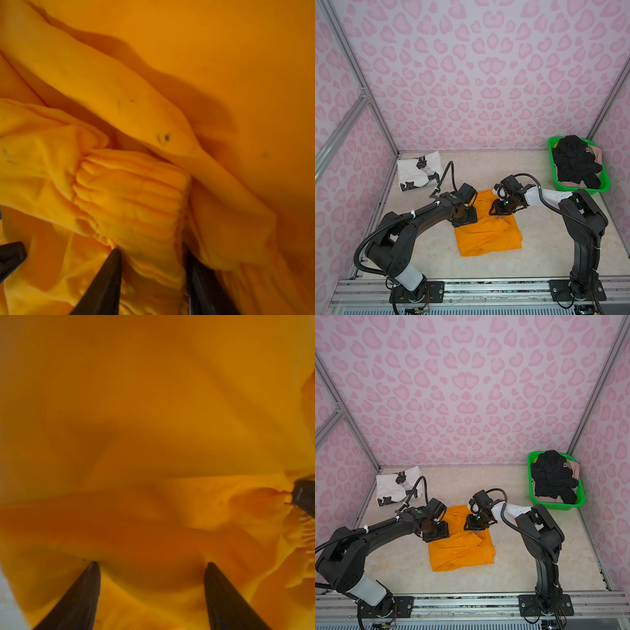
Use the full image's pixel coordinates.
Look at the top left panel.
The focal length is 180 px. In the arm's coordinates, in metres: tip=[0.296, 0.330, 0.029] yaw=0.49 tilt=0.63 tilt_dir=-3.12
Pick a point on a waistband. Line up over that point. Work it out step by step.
Waistband: pixel (130, 191)
Spot straight below the gripper: (152, 257)
Offset right in the image: about -0.002 m
Offset up in the image: about 0.039 m
Image right, in the arm's axes = (cos(yaw), sin(yaw)) = (cos(0.49), sin(0.49)) = (0.882, 0.471)
Image up, in the arm's axes = (-sin(yaw), cos(yaw)) = (-0.471, 0.882)
Move = offset right * image right + offset up * image up = -0.002 * (0.882, 0.471) + 0.039 * (-0.471, 0.882) = (-0.020, 0.033) m
Goal = tip + move = (0.296, 0.330) + (-0.020, 0.033) = (0.276, 0.363) m
Distance to move = sqrt((-0.020)^2 + 0.033^2) = 0.039 m
Lined up to begin with (within 0.02 m)? 0.039 >= 0.02, so no
